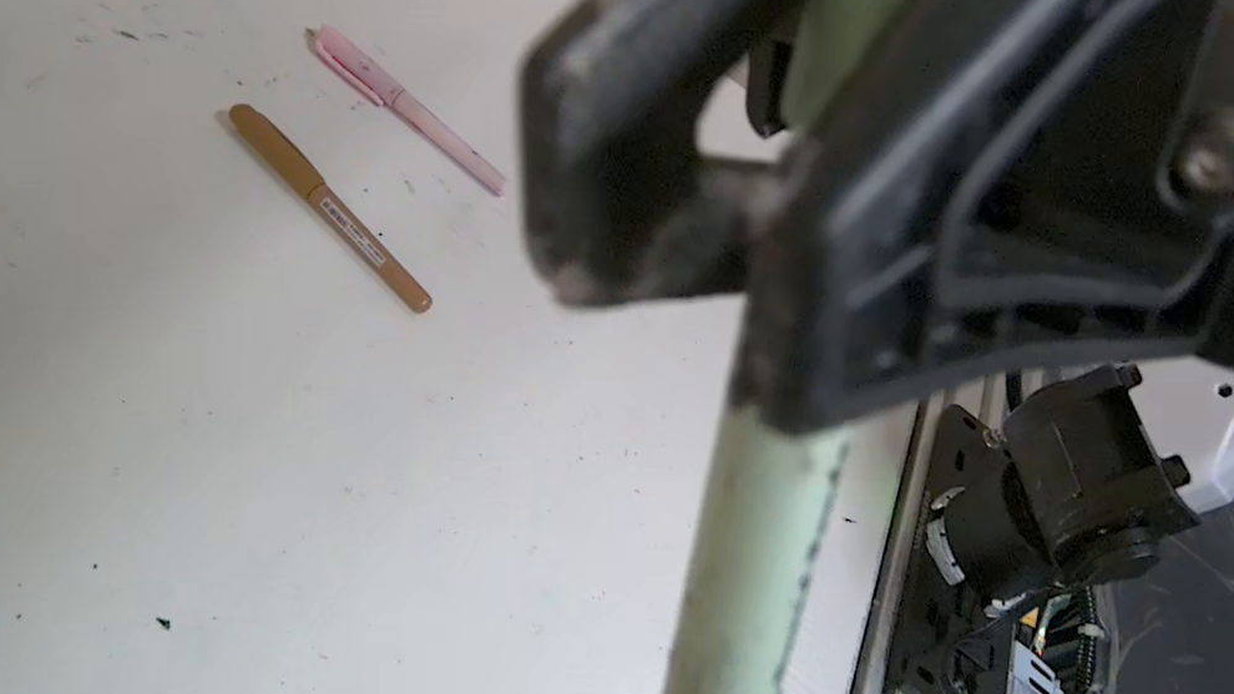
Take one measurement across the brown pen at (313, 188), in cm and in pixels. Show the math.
Physical span ≈ 14.0 cm
Edge pixels: (233, 106), (429, 306)
Span in pixels = √((429 - 233)² + (306 - 106)²) = 280 px
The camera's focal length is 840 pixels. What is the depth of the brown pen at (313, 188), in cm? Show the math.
Depth = focal length × physical span / span in pixels = 840 × 14.0 / 280 = 42.0 cm
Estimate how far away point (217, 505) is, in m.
0.334
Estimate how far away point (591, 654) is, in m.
0.373
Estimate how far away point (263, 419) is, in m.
0.361
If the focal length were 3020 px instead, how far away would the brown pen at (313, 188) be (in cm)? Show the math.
Depth = focal length × physical span / span in pixels = 3020 × 14.0 / 280 = 151.0 cm
